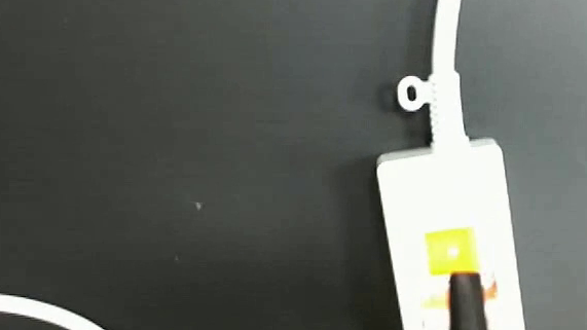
- How much distance separates the camera from the point at [255, 7]? Tell me briefly.
- Around 32.9 centimeters.
- How far away from the viewer does the point at [418, 100] sit? Answer in a sentence.
- That's 32.3 centimeters.
- What's the range from the camera to the point at [415, 179]? Tell me briefly.
- Roughly 31.8 centimeters.
- How far apart, point to point, are the point at [255, 7] and the point at [420, 32]? Answer in a sentence.
- That's roughly 6.9 centimeters.
- From the camera, how far is the point at [39, 76]? Tell me briefly.
- 34.6 centimeters.
- Range to the point at [42, 181]? Answer in a sentence.
- The depth is 35.3 centimeters.
- How far does the point at [240, 231] lie from the point of view of this shot? Tell me briefly.
- Estimated at 34.4 centimeters.
